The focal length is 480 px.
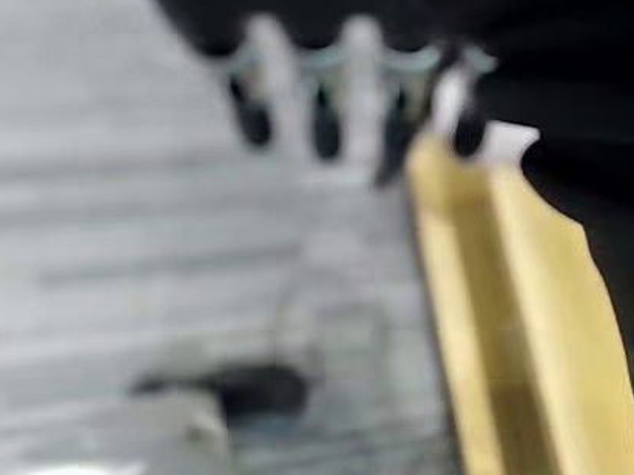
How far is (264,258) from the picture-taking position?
0.591m

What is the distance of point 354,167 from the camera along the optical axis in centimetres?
63.3

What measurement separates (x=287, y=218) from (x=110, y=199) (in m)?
0.203

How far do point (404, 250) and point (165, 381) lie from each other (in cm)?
30.9

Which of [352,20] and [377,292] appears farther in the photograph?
[377,292]

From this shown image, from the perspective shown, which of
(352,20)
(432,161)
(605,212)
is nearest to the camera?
(605,212)

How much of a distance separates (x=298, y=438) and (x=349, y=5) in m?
0.528

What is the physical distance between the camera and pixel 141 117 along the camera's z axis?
63.3 cm

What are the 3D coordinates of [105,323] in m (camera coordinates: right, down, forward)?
(-0.226, 0.093, 0.566)

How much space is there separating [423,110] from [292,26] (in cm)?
6.6

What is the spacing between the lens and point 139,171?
61.5 centimetres

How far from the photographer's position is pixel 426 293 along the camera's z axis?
58.9 cm

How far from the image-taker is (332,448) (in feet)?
1.811

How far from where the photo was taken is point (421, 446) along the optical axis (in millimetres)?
558

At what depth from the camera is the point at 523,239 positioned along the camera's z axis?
1.065 ft

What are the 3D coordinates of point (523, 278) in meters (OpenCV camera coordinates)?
(0.142, 0.028, 0.317)

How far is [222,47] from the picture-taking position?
0.378ft

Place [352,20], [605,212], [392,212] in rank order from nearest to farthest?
[605,212]
[352,20]
[392,212]

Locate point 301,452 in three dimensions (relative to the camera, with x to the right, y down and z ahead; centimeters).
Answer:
(-1.5, 23.9, 54.7)

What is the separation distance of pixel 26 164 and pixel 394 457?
21.33 inches

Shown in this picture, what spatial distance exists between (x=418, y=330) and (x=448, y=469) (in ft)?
0.536

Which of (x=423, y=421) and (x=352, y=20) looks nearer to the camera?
(x=352, y=20)
